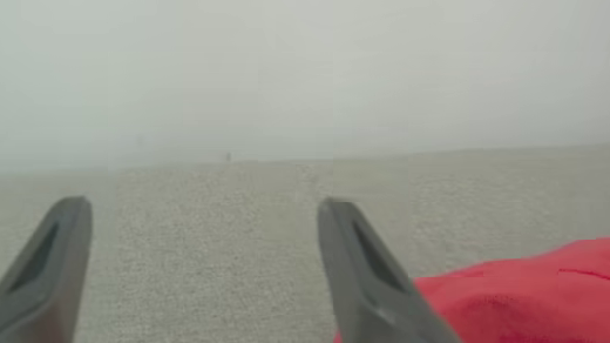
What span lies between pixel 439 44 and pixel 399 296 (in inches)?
22.06

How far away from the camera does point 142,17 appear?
1.570ft

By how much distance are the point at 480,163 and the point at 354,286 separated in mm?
391

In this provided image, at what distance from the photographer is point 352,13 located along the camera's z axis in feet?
1.828

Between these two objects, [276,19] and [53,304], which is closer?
[53,304]

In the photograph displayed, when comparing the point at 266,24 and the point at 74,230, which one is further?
the point at 266,24

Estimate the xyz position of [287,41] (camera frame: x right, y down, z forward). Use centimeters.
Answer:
(-1.8, -12.2, 54.6)

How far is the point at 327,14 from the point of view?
1.799 ft

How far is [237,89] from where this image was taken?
0.550 m

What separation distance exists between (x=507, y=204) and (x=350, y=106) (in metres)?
0.239

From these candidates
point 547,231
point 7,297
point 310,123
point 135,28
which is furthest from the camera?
point 310,123

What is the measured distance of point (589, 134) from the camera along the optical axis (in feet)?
2.514

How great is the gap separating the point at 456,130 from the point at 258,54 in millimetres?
261

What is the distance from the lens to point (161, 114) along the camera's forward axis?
531 mm

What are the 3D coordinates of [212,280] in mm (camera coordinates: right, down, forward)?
(-46, 55, 283)

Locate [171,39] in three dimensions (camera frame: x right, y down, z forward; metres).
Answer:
(-0.118, -0.119, 0.499)

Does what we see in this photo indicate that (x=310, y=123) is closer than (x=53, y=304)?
No

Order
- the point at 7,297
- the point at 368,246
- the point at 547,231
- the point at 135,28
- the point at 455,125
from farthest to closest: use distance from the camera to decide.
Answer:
the point at 455,125, the point at 135,28, the point at 547,231, the point at 368,246, the point at 7,297

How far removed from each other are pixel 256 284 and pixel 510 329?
0.453 ft

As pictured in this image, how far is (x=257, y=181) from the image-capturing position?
38.2cm

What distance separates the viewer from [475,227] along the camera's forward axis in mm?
376

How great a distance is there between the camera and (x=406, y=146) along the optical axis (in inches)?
26.25

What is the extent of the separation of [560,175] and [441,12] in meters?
0.215
